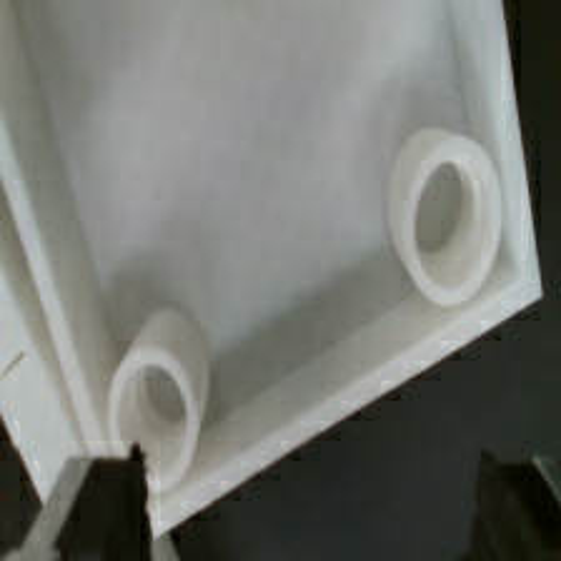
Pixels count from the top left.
Question: Depth reading at point (394, 264)?
Answer: About 16.4 cm.

Question: Give the depth of point (181, 356) relative to the camera.
Answer: About 14.8 cm.

Question: Calculate the distance from point (306, 179) to point (286, 386).
Answer: About 5.0 cm.

Question: Give the depth of point (201, 304) relative to the camera.
Answer: About 16.6 cm.

Question: What's the depth to point (286, 386)?
Answer: About 16.8 cm.

Question: Is point (306, 179) out past 30 cm from the camera? Answer yes or no.
Answer: No.

Question: Say the depth of point (306, 244).
Answer: About 16.3 cm.

